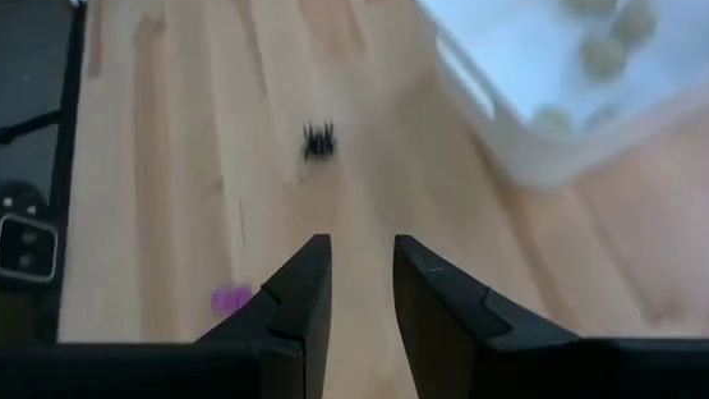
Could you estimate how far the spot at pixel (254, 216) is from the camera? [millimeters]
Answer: About 290 mm from the camera.
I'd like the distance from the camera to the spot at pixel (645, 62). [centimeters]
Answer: It's roughly 26.5 cm from the lens.
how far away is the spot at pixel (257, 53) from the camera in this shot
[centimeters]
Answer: 35.0 cm, roughly.
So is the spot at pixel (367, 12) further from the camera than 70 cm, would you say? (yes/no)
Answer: No.
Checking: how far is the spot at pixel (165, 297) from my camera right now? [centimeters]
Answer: I'd say 28.1 cm.
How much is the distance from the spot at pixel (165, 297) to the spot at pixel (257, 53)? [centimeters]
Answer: Looks like 21.0 cm.
